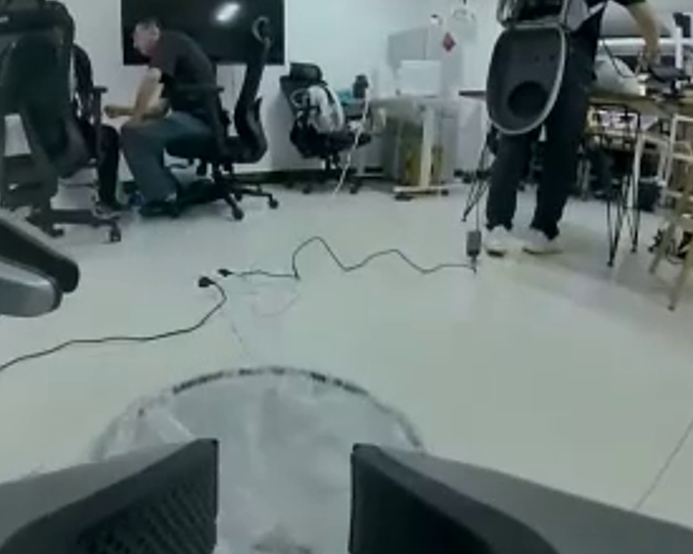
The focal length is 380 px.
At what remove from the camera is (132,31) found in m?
2.061

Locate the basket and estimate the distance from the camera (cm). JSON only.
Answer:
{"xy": [255, 409], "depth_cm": 30.8}

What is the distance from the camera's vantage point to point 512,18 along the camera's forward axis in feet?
4.454

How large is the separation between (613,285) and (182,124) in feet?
7.188

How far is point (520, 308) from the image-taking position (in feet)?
3.766

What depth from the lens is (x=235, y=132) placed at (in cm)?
223.5

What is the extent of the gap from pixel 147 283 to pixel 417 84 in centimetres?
235.9

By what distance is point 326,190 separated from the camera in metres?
3.164

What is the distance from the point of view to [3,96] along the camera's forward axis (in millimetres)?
946

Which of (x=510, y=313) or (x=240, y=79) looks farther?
(x=240, y=79)

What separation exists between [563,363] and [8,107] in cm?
190.9

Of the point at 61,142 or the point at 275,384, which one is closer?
the point at 275,384

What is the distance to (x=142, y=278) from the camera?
118.4 centimetres

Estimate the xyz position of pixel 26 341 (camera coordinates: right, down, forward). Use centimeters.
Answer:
(-79.8, 16.9, 75.0)

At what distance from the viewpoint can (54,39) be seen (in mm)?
950

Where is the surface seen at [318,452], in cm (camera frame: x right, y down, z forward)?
(-1.9, 13.9, 28.7)

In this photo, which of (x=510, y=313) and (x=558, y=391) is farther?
(x=510, y=313)

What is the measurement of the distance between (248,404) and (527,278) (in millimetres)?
1347
